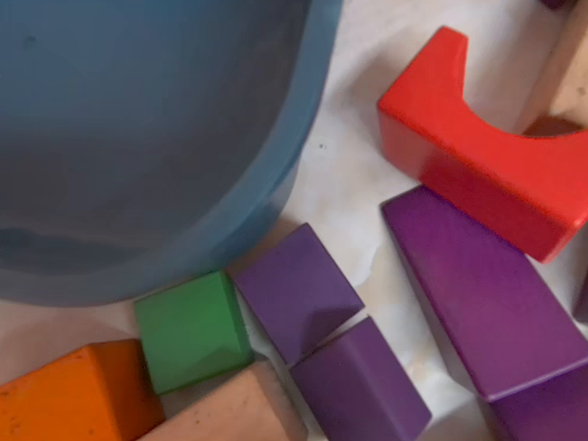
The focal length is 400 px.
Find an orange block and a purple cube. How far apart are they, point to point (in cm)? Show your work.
Orange block: at (37, 428), depth ≈ 11.0 cm
Purple cube: at (511, 340), depth ≈ 10.4 cm
Gap in the image plane ≈ 13.1 cm
Depth gap = 11.0 - 10.4 = 0.6 cm
Straight-line distance = sqrt(gap in the image plane^2 + depth gap^2) = sqrt(13.1^2 + 0.6^2) = 13.1 cm
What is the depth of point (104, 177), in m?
0.143
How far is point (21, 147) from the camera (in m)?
0.148
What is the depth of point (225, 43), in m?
0.141
